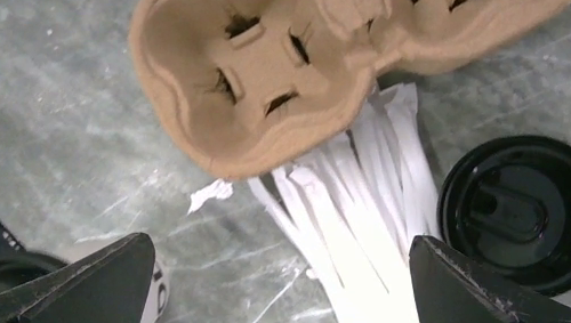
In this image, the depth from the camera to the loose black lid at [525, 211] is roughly 27.7 cm.
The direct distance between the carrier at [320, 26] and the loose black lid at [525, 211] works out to 15.7 cm.
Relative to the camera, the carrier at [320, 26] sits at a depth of 23.7 cm.
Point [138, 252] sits 14.0 cm from the camera.
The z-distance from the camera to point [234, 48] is 27.3 cm.
